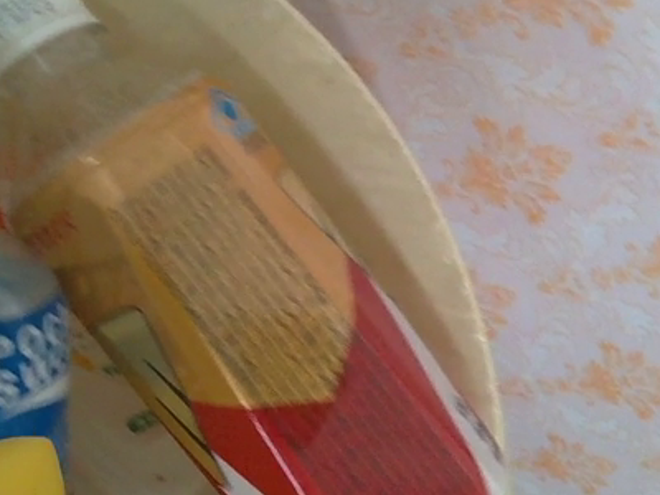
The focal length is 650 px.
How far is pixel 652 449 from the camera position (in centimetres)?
37.1

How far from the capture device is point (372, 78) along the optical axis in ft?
0.976

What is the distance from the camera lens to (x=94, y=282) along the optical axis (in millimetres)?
154

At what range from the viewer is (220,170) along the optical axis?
0.499 feet

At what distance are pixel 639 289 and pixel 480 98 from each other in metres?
0.122

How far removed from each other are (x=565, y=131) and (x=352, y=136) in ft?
0.362

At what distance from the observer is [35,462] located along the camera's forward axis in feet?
0.308

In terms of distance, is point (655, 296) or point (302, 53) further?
point (655, 296)

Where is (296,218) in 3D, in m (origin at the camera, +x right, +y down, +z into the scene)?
(-0.008, -0.007, 0.161)

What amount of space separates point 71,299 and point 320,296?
5.9 cm

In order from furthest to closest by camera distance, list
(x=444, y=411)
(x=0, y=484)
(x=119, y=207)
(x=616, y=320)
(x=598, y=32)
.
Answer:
(x=616, y=320) → (x=598, y=32) → (x=444, y=411) → (x=119, y=207) → (x=0, y=484)

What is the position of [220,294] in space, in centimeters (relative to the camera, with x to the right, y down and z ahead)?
(-2.5, 1.0, 14.9)

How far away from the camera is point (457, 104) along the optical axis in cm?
28.6

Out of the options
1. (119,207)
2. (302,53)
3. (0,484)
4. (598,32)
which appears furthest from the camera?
(598,32)

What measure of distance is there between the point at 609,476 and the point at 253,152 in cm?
35.5

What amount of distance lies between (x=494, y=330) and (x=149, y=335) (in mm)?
255

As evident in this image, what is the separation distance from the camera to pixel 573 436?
0.396 m

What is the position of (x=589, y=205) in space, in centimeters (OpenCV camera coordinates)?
(11.9, -1.9, 28.9)

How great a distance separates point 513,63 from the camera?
10.30 inches

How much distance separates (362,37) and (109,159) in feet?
0.566

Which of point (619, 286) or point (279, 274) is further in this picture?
point (619, 286)

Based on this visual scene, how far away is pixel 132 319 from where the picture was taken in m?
0.153

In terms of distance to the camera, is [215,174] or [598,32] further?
[598,32]
